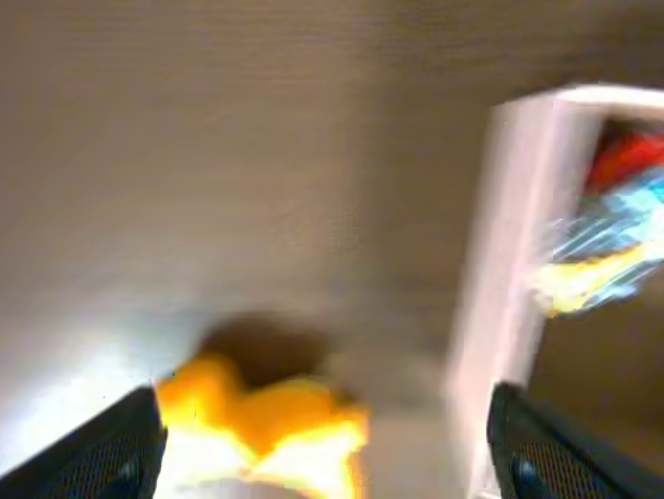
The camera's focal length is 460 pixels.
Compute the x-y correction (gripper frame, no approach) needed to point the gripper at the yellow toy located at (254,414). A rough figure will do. Left by 0.05 m and down by 0.15 m.
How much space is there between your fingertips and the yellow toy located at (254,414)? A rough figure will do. 0.22 m.
